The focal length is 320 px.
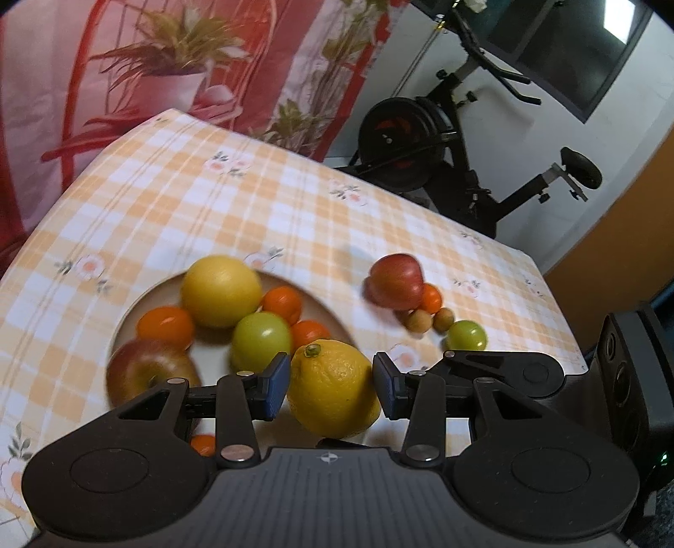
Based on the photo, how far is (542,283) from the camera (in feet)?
2.038

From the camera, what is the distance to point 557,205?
3.836ft

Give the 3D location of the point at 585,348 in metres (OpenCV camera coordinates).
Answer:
(0.868, 0.214, 0.787)

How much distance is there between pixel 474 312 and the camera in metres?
0.417

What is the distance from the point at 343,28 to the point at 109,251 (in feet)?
2.602

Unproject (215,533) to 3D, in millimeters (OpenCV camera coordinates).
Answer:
(-19, 41, 37)

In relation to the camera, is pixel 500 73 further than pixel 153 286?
Yes

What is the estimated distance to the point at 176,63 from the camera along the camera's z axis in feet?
1.304

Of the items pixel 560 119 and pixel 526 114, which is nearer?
pixel 560 119

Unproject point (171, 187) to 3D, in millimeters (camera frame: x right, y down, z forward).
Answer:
(-185, -114, 322)

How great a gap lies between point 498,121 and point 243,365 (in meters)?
1.606

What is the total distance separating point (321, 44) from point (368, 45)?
0.221 m

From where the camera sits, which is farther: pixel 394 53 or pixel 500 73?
pixel 394 53

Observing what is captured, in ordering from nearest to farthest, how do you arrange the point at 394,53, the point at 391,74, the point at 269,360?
the point at 269,360 → the point at 394,53 → the point at 391,74

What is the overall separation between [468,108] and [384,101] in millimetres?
443

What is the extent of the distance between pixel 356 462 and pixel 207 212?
1.056 ft

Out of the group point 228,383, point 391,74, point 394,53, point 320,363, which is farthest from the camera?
point 391,74

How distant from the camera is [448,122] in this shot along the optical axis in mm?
1171

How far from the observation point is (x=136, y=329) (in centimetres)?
18.5

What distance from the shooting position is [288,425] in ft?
0.702

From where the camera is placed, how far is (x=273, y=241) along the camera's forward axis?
337 mm

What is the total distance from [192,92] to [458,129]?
1117mm

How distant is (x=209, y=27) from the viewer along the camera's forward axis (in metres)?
0.383
